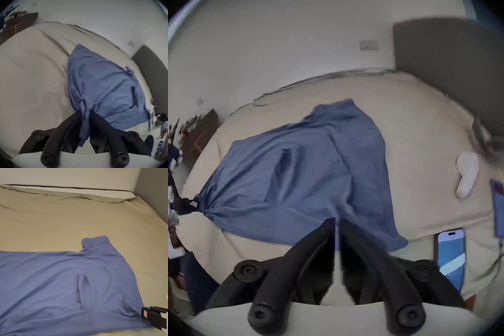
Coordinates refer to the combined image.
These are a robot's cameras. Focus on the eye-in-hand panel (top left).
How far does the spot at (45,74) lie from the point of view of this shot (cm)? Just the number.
21.0
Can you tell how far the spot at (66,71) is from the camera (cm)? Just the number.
24.2
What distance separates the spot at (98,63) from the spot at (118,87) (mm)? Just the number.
163
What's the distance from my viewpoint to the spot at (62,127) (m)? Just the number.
0.059
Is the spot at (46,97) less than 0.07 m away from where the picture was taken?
No
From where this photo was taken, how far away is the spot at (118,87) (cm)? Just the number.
25.7
